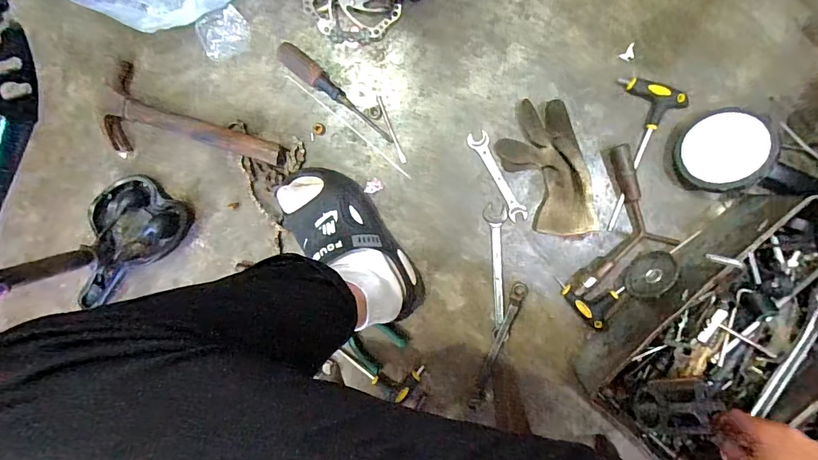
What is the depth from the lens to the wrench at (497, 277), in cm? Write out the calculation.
Edges: (491, 203), (501, 325)
True size across the line of sight ≈ 18.9 cm
Apparent size = sqrt((501 - 491)^2 + (325 - 203)^2) = 122 px
Focal length ≈ 420 px
Depth = focal length * true size / apparent size = 420 * 18.9 / 122 = 65.1 cm
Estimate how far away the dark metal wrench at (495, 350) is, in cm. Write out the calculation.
Edges: (522, 283), (474, 408)
True size across the line of sight ≈ 21.0 cm
Apparent size = sqrt((522 - 474)^2 + (408 - 283)^2) = 134 px
Depth = focal length * true size / apparent size = 420 * 21.0 / 134 = 65.8 cm
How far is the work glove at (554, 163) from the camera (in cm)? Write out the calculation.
Edges: (521, 99), (570, 237)
True size across the line of sight ≈ 21.0 cm
Apparent size = sqrt((570 - 521)^2 + (237 - 99)^2) = 146 px
Depth = focal length * true size / apparent size = 420 * 21.0 / 146 = 60.4 cm
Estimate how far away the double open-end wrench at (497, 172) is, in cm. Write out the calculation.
Edges: (468, 134), (516, 220)
True size across the line of sight ≈ 14.9 cm
Apparent size = sqrt((516 - 468)^2 + (220 - 134)^2) = 98 px
Depth = focal length * true size / apparent size = 420 * 14.9 / 98 = 63.9 cm
